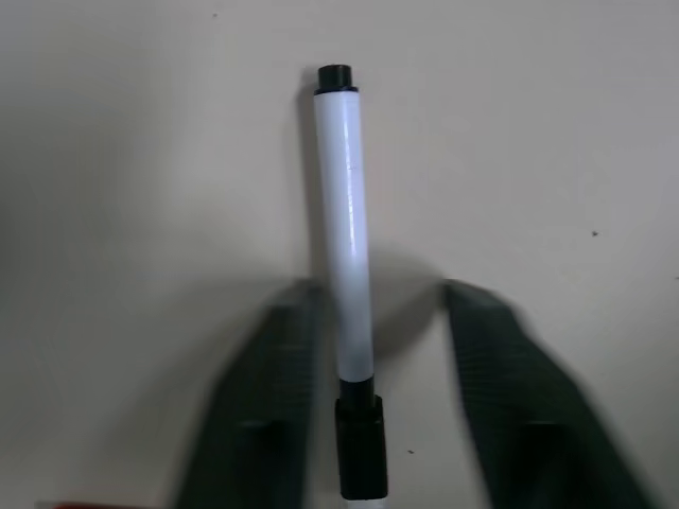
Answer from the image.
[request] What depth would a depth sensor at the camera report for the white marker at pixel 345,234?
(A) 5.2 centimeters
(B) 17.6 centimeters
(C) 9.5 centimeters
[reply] (C) 9.5 centimeters
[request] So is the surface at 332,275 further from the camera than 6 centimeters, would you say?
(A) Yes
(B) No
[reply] (A) Yes
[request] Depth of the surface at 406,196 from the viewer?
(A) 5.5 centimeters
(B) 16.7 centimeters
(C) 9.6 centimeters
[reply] (C) 9.6 centimeters
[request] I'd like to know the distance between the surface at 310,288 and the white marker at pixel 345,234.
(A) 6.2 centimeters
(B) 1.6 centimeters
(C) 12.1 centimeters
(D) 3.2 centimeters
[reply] (B) 1.6 centimeters
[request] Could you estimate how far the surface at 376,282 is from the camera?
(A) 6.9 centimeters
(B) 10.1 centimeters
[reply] (B) 10.1 centimeters
